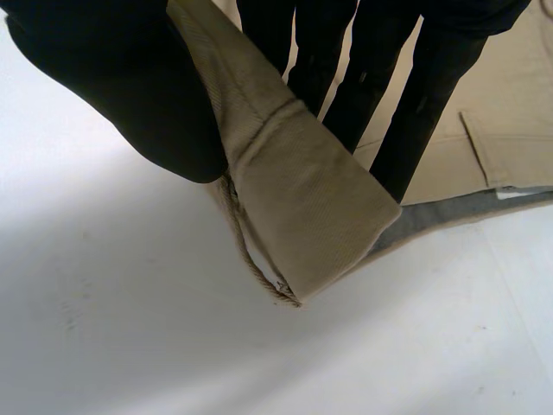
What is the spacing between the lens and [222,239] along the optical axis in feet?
0.56

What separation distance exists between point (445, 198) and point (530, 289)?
0.08 metres

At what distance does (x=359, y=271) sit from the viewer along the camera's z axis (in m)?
0.18

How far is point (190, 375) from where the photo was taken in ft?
0.53

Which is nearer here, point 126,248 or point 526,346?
point 126,248

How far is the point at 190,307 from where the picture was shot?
0.16 m

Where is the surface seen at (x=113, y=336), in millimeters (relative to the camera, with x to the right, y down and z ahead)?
(-75, 62, 159)

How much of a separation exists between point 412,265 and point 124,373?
0.16 metres

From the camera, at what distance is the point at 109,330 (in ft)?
0.52

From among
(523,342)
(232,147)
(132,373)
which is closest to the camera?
(232,147)

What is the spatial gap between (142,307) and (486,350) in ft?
0.64

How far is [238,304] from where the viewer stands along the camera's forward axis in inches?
6.58

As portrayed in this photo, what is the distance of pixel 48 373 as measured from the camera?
0.15 meters

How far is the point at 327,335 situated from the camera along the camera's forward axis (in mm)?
173

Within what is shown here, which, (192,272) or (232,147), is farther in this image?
(192,272)

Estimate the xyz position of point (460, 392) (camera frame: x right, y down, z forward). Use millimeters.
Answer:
(104, 104, 187)

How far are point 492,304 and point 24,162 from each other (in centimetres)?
27.0
